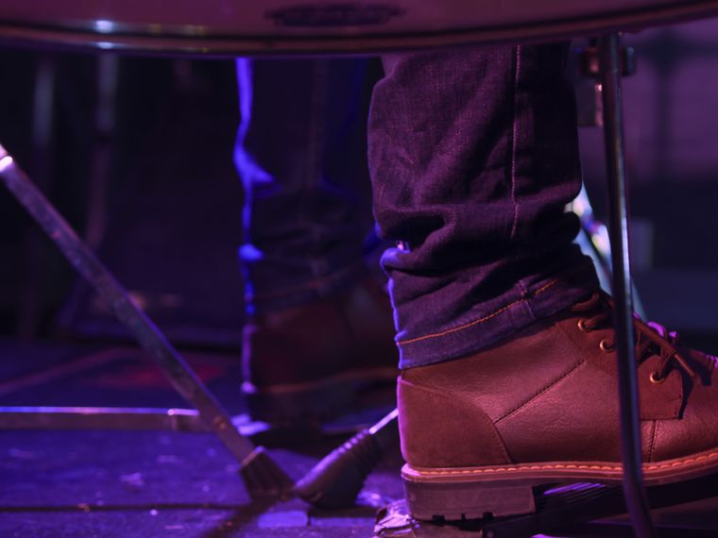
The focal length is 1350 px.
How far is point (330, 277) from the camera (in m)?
1.221
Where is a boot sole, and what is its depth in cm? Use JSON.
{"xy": [527, 477], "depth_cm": 85.6}
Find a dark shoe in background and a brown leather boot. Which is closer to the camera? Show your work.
Dark shoe in background: at (317, 358), depth ~ 118.7 cm
Brown leather boot: at (576, 412), depth ~ 85.2 cm
Compare the depths: 85.2 < 118.7
Closer to the camera: brown leather boot
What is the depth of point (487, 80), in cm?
83.7
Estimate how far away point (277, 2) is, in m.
0.639
